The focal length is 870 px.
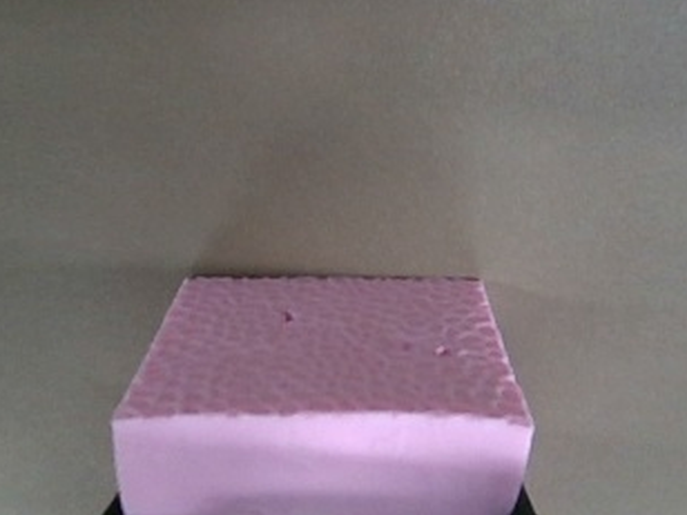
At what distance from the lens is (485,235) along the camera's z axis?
0.172 meters

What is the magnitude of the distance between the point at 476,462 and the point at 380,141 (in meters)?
0.065

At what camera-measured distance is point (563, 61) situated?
6.17 inches

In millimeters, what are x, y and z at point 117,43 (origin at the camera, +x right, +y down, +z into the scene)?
(-42, -40, 159)

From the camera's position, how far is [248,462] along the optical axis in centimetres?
12.6

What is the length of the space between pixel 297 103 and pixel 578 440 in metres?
0.096

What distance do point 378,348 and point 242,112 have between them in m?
0.053

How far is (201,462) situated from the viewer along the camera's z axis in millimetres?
126

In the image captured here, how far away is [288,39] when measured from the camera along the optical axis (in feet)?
0.516

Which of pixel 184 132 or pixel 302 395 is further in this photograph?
pixel 184 132

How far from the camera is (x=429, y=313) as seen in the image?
0.160 meters

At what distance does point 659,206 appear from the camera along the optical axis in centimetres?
16.8

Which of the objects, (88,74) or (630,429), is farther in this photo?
(630,429)

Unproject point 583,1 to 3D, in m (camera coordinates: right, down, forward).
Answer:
(0.044, -0.047, 0.152)

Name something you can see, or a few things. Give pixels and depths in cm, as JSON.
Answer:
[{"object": "pale pink block", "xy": [320, 507], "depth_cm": 12.8}]

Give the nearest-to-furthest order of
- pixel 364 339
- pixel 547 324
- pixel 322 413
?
pixel 322 413 → pixel 364 339 → pixel 547 324

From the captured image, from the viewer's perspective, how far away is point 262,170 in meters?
0.168

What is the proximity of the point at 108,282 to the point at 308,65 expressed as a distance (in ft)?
0.202
